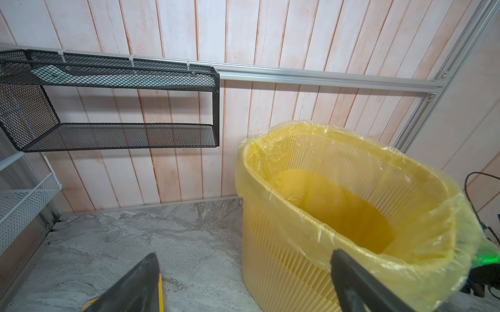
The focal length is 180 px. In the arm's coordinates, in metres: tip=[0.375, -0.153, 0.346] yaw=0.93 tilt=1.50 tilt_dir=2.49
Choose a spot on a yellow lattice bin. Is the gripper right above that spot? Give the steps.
Yellow lattice bin: pixel (332, 191)
Going straight down, the gripper lands: below the picture
Error right in the picture ≈ 0.201 m
Error up in the picture ≈ 0.236 m
Picture right, in the arm's axes = (cos(yaw), sin(yaw)) = (cos(0.93), sin(0.93)) = (0.598, 0.802)
Picture up, in the arm's axes = (-sin(yaw), cos(yaw)) = (-0.802, 0.598)
Move = error right × picture right + error up × picture up = 0.201 × (0.598, 0.802) + 0.236 × (-0.802, 0.598) = (-0.069, 0.302) m
Target = tip + move = (0.375, -0.153) + (-0.069, 0.302) = (0.306, 0.149) m
Distance to move = √((-0.069)² + 0.302²) = 0.310 m
Lined up (within 0.02 m)? 0.310 ≥ 0.02, so no
